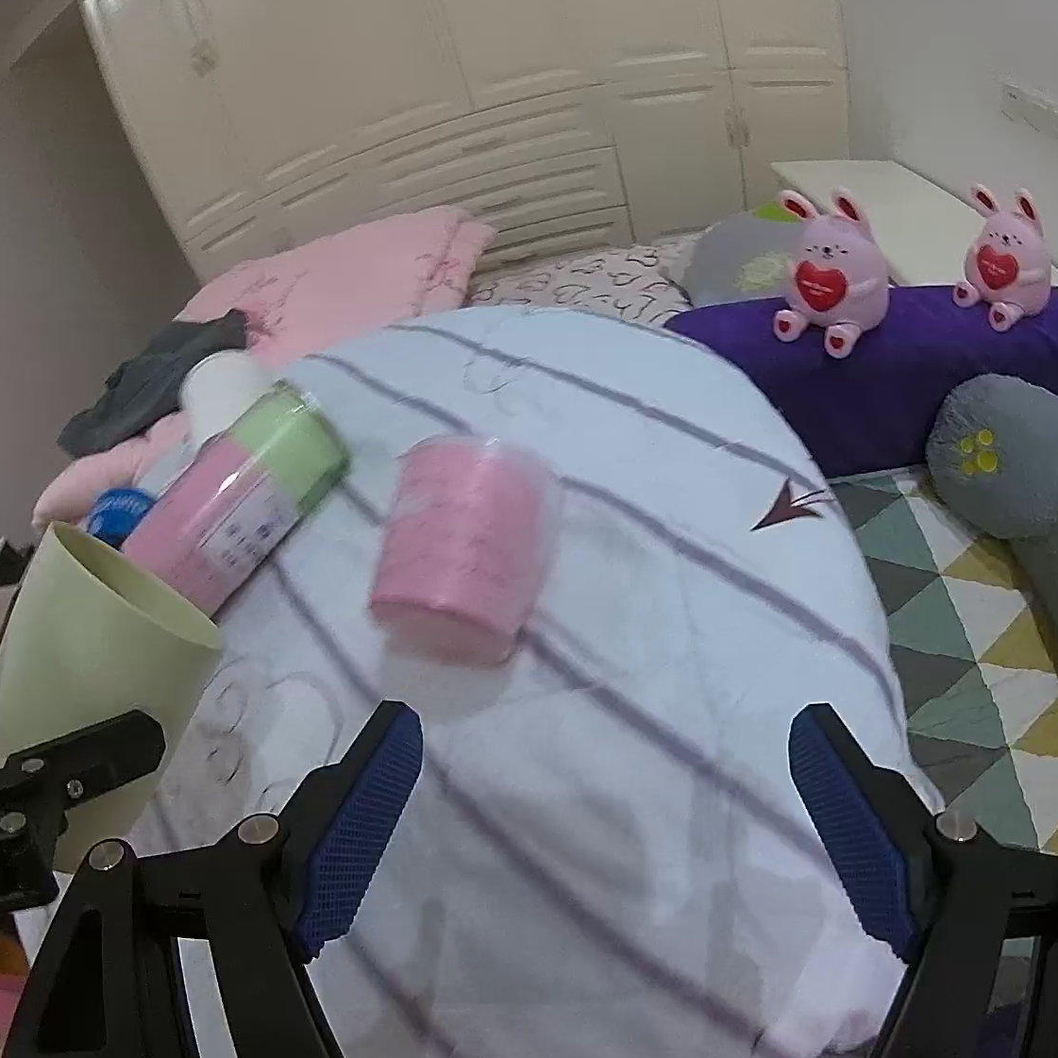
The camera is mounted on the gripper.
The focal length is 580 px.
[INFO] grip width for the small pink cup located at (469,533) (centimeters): 6
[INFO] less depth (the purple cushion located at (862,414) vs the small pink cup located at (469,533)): small pink cup
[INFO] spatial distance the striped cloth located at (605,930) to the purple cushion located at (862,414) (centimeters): 59
